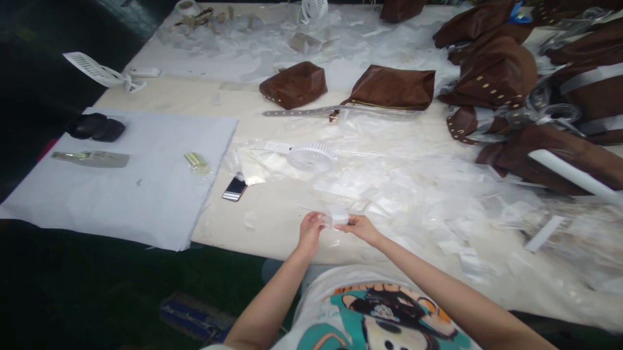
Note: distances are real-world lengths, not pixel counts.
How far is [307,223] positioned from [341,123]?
0.559m

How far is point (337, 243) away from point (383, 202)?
263 mm

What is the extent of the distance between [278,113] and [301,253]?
77.5 cm

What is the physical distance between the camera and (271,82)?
699 mm

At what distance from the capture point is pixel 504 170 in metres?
0.531

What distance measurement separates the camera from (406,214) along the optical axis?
555 millimetres

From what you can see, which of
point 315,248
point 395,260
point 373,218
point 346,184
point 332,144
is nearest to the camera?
point 395,260

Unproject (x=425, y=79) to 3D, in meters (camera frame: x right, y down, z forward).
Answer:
(0.437, -0.520, 0.624)

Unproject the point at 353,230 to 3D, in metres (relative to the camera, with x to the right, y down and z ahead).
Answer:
(0.096, 0.193, 0.409)

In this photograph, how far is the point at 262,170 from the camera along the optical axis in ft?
2.171

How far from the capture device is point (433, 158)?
2.038ft

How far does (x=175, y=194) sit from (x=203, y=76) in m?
0.878

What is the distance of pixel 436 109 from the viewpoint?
691 mm

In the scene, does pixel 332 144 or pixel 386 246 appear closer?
pixel 386 246

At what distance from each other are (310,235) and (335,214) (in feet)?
0.329

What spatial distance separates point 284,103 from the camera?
2.334 ft

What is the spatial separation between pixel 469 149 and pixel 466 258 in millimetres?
544

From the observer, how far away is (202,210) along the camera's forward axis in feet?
2.087

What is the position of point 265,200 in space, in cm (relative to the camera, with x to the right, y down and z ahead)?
(-21.4, 13.5, 62.3)

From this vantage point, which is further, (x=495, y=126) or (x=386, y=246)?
(x=495, y=126)

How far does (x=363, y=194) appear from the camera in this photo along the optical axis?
23.56 inches

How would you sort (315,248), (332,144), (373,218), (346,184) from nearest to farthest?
1. (315,248)
2. (373,218)
3. (346,184)
4. (332,144)

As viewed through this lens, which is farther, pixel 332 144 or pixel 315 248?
pixel 332 144
